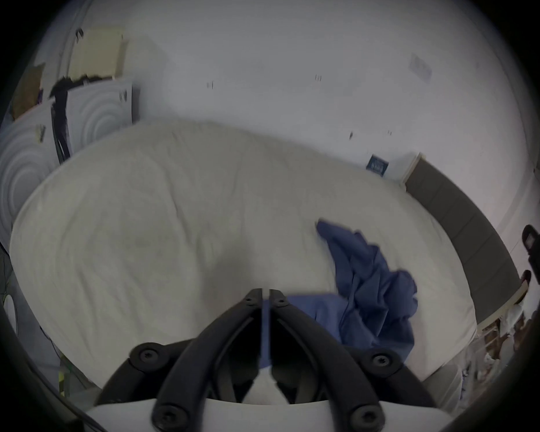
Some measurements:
- Figure out whether the spot at pixel (367,113) or the spot at pixel (307,258) is nearer the camera.
- The spot at pixel (307,258).
- Figure out whether the spot at pixel (268,126) or the spot at pixel (212,255) is nearer the camera.
- The spot at pixel (212,255).
- Figure out whether the spot at pixel (235,225) or the spot at pixel (183,161) is nearer the camera.
- The spot at pixel (235,225).
- Distance of the spot at pixel (260,142) relative to the spot at pixel (235,225)?
- About 597 millimeters.
- The spot at pixel (260,142) is how far from the camera?
- About 779 millimeters.
